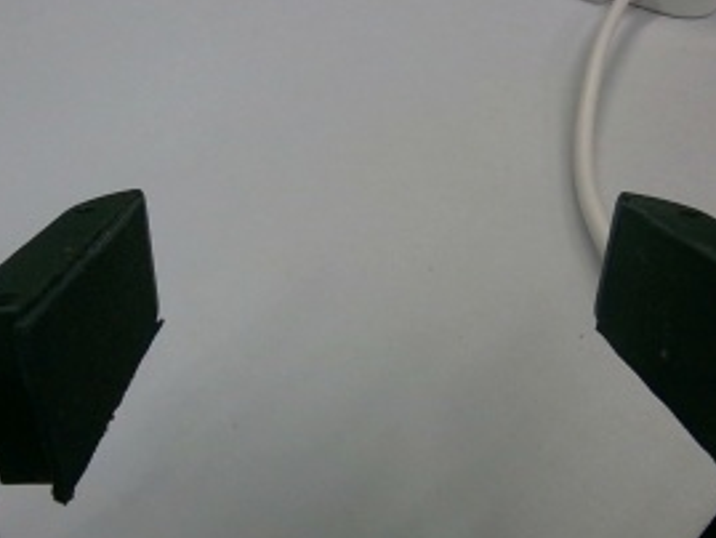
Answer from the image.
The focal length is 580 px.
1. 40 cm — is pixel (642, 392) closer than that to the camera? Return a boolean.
true
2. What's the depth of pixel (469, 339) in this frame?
approximately 18.0 cm
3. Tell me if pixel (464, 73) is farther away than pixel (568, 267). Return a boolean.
true
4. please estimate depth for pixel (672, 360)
approximately 8.9 cm
